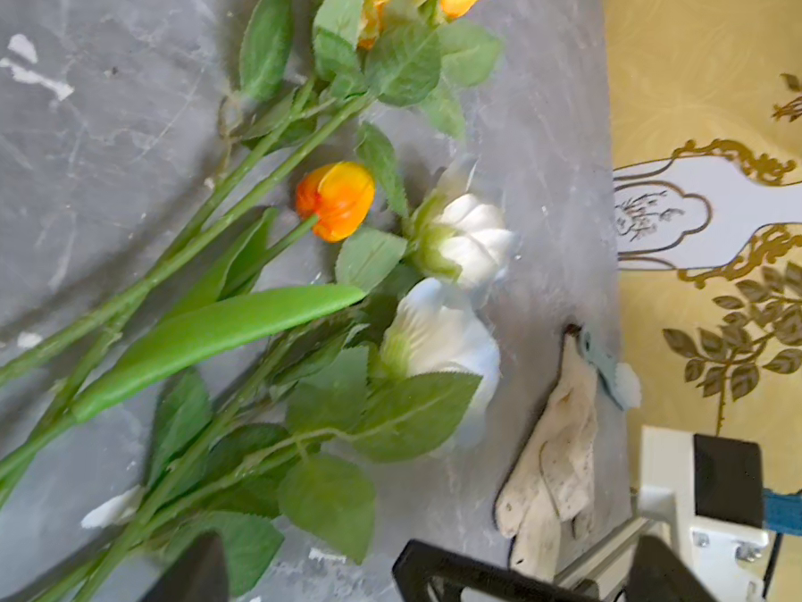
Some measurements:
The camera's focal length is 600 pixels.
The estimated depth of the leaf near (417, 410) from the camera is 26.8 cm.
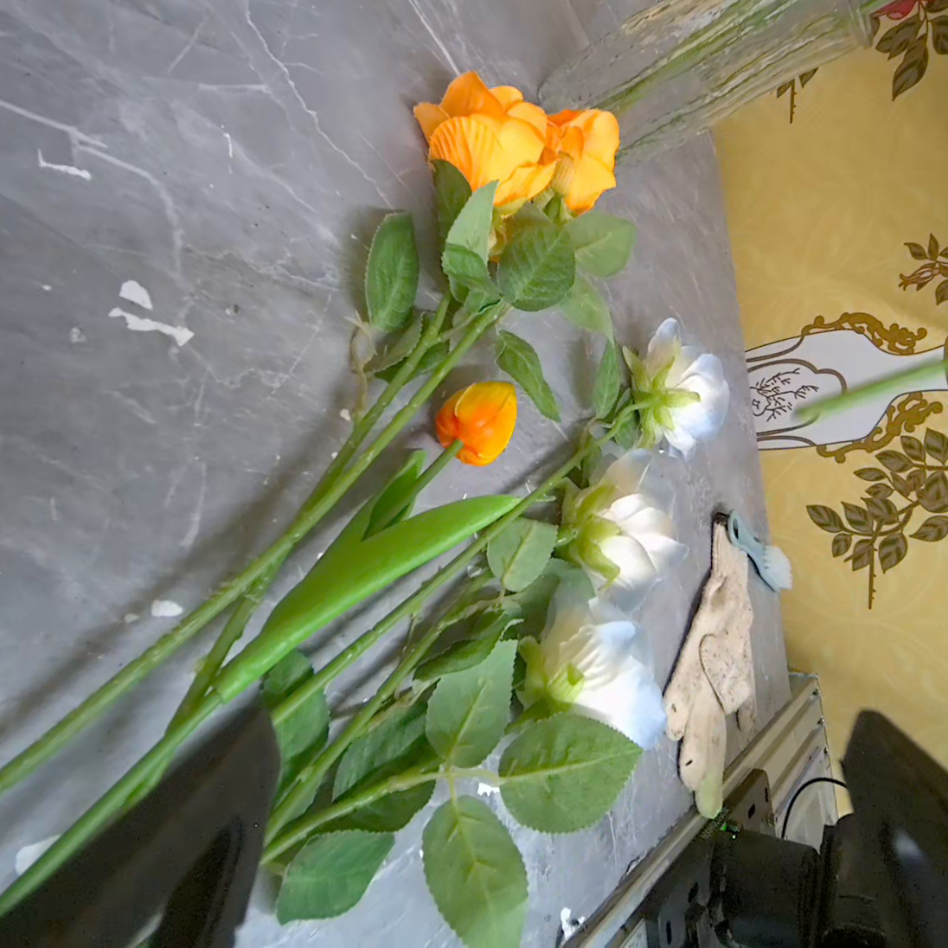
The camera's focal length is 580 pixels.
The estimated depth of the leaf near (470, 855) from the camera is 20.4 cm.
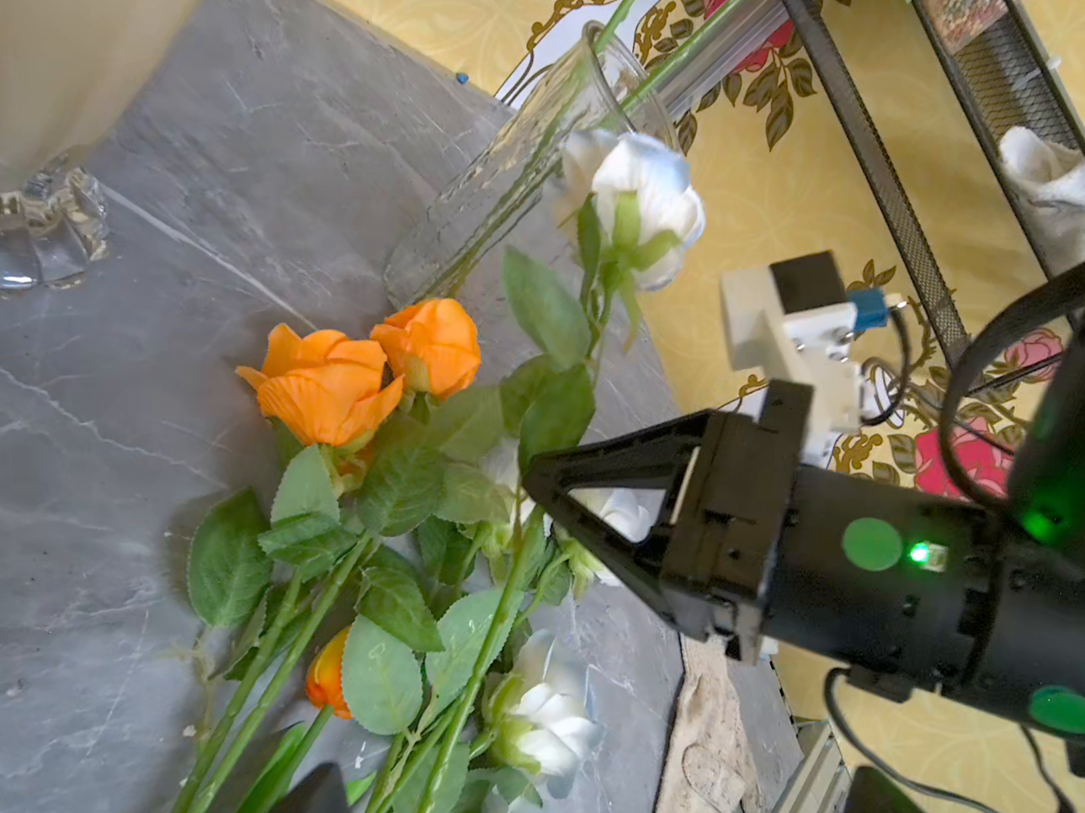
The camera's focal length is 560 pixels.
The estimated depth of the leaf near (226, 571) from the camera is 24.5 cm.
